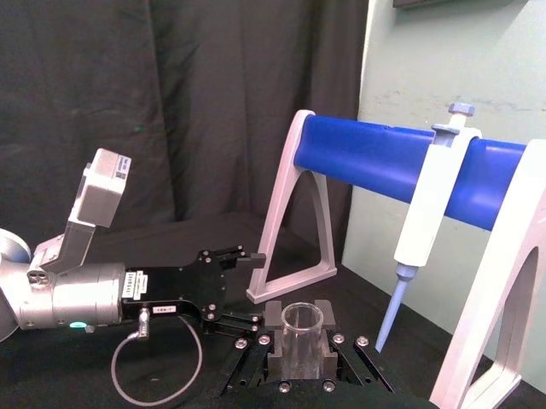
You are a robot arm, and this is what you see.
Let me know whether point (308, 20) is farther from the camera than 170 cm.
No.
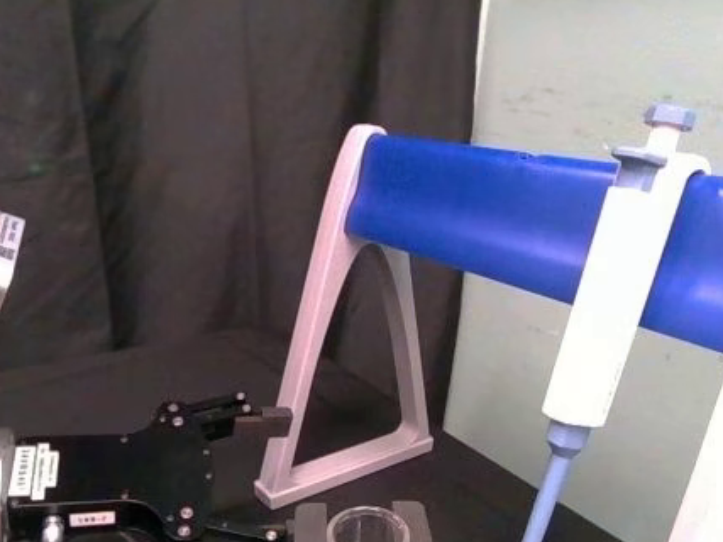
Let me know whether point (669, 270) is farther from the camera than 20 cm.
Yes.
